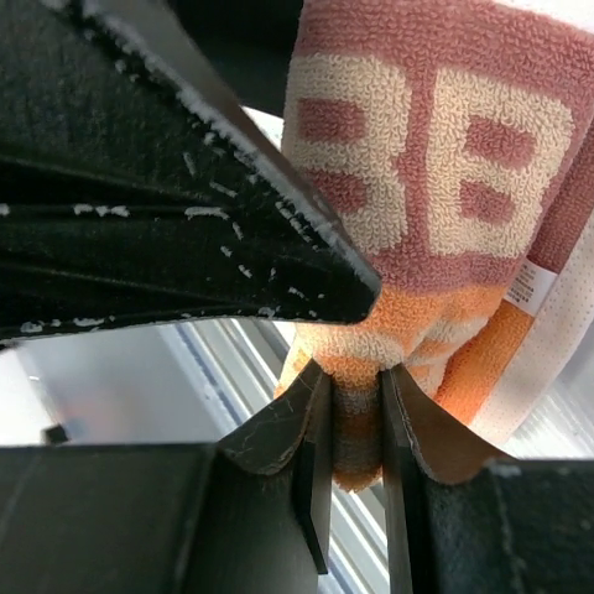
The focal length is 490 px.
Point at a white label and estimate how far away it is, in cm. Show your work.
Location: (532, 284)
Edges: (519, 308), (541, 267)
Size in the image = √((541 - 519)² + (308 - 267)²) = 47 px
Real size ≈ 1.3 cm
Depth = focal length · real size / size in the image = 490 · 1.3 / 47 = 13.6 cm
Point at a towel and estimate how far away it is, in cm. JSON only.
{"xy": [439, 114], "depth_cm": 10.1}
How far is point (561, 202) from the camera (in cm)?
12.8
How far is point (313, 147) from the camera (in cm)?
10.6
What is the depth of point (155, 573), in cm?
2.9
